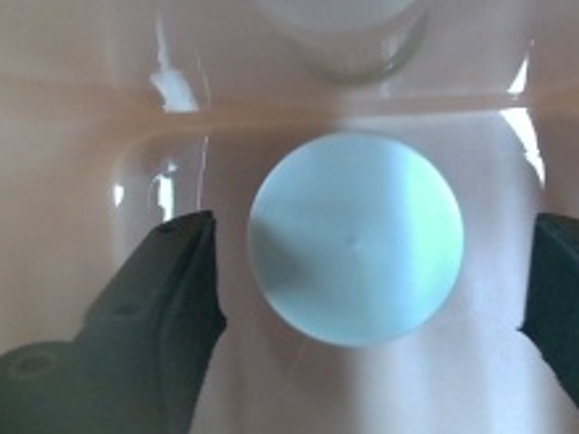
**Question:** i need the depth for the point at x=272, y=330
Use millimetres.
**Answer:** 168

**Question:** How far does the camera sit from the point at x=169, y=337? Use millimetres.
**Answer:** 76

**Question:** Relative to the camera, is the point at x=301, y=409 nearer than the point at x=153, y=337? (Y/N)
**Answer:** N.

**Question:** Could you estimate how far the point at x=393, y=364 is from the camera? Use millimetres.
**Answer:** 162

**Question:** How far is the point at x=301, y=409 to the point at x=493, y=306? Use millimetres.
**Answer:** 63

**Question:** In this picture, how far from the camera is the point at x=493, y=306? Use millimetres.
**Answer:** 155

